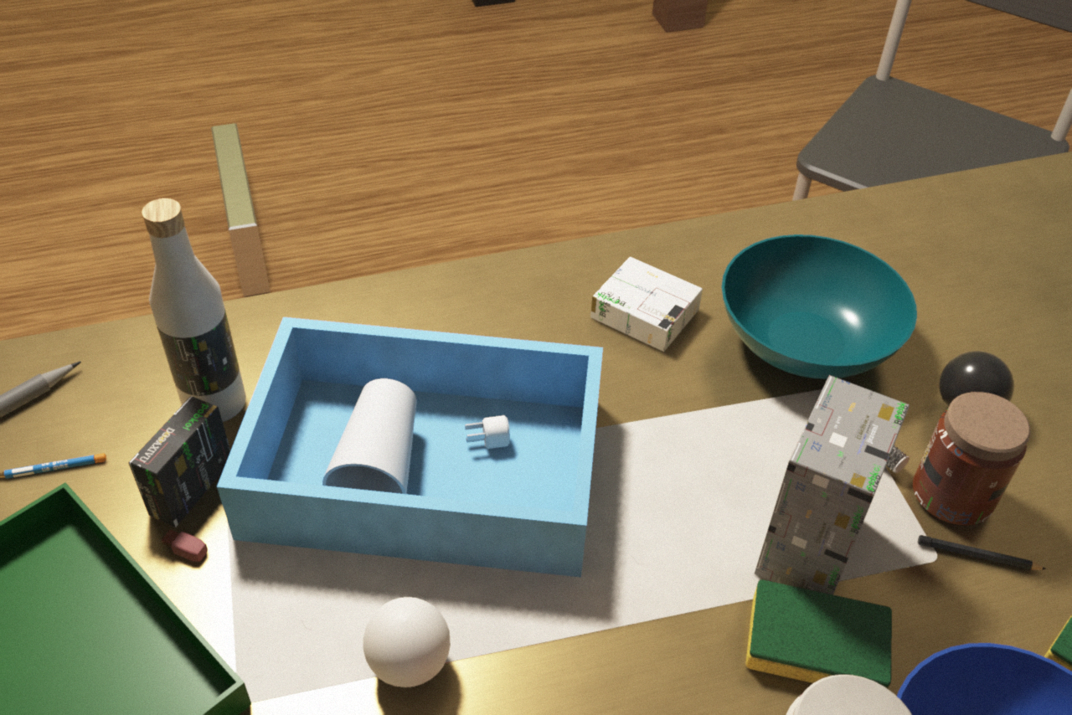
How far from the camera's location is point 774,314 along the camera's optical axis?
1.144 metres

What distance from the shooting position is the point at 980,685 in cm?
83.0

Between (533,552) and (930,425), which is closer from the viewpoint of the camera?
(533,552)

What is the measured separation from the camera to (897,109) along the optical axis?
2.282 m

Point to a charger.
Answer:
(491,432)

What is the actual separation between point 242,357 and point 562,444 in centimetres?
33.6

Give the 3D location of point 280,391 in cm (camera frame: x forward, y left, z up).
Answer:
(99.4, 23.3, -3.1)

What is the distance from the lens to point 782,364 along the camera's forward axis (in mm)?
1038

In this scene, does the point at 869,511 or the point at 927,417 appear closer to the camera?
the point at 869,511

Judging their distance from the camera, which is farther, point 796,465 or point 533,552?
point 533,552

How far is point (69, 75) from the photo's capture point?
3124 mm

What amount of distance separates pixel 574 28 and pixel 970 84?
3.928ft

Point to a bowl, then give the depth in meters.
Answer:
(817, 306), 1.153 meters

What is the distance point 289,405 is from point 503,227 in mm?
1721

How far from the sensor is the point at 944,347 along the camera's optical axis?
112.4 cm

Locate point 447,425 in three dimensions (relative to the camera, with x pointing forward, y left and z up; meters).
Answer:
(1.027, 0.083, -0.064)

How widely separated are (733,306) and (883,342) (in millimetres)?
153

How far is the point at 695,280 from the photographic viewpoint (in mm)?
1186

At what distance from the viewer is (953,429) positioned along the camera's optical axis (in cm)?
90.9
